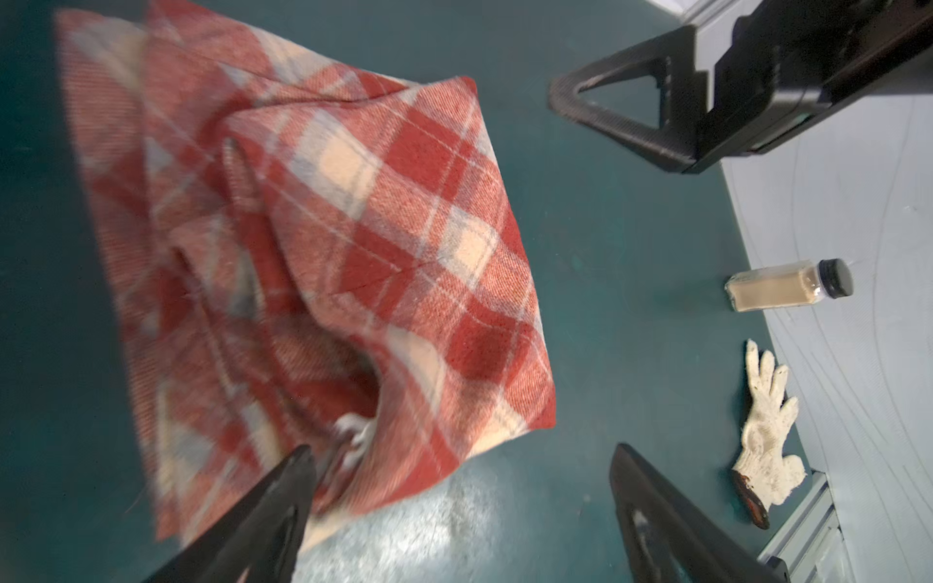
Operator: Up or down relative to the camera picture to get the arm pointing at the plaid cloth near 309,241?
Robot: Shift up, then it points at the plaid cloth near 309,241.
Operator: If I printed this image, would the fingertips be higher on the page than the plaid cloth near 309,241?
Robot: No.
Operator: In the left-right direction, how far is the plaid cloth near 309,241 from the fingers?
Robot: Something like 81 millimeters to the left.
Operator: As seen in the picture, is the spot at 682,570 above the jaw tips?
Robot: No.
